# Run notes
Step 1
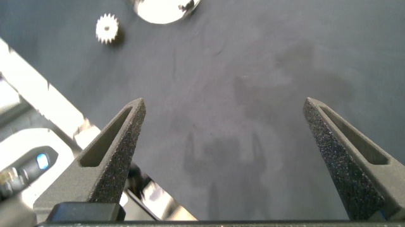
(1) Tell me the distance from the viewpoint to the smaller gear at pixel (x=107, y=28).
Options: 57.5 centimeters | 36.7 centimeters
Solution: 36.7 centimeters
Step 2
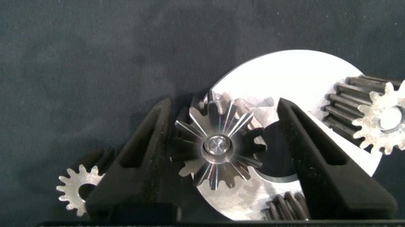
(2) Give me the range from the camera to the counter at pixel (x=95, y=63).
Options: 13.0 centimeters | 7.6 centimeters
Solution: 13.0 centimeters
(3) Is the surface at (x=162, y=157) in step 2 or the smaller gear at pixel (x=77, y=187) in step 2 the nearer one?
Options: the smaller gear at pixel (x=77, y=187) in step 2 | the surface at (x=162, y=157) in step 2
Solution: the surface at (x=162, y=157) in step 2
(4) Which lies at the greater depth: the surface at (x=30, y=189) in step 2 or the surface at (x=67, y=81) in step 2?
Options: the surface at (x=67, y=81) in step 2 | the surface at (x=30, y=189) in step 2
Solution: the surface at (x=30, y=189) in step 2
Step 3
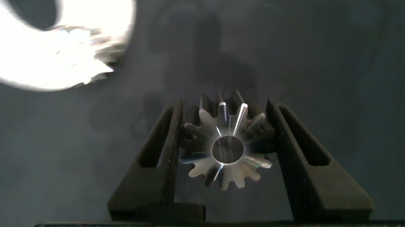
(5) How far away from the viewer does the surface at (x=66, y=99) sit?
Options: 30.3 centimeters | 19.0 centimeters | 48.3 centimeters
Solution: 19.0 centimeters
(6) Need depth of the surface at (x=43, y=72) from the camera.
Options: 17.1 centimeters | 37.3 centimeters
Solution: 17.1 centimeters
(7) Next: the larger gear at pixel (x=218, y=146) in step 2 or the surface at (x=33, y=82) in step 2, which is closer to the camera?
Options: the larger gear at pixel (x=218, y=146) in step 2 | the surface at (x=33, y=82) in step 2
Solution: the larger gear at pixel (x=218, y=146) in step 2
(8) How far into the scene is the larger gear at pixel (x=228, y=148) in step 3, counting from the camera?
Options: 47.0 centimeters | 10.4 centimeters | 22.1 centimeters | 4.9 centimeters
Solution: 10.4 centimeters
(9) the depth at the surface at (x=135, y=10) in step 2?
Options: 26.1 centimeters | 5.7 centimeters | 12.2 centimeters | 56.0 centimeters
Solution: 12.2 centimeters
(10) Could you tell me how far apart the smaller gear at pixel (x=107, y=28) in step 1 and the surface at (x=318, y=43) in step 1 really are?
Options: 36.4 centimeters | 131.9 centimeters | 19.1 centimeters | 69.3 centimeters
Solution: 36.4 centimeters
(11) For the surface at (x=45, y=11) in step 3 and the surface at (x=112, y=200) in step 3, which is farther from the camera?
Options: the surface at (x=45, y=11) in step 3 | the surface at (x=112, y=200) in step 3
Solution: the surface at (x=45, y=11) in step 3
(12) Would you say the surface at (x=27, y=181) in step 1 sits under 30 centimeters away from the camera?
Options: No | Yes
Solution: No
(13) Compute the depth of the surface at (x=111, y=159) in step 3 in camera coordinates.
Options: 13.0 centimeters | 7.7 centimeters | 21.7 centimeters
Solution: 21.7 centimeters
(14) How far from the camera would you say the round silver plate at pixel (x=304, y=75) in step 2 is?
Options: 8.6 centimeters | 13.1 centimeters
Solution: 13.1 centimeters
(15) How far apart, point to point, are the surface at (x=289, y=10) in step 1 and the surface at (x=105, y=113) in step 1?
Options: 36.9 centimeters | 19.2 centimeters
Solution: 36.9 centimeters
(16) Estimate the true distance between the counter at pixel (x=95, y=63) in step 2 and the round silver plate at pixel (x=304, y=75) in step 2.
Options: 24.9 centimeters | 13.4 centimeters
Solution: 13.4 centimeters
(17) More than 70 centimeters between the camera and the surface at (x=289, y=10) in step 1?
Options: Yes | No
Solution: No
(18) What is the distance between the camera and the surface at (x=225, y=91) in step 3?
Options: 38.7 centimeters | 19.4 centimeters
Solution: 19.4 centimeters
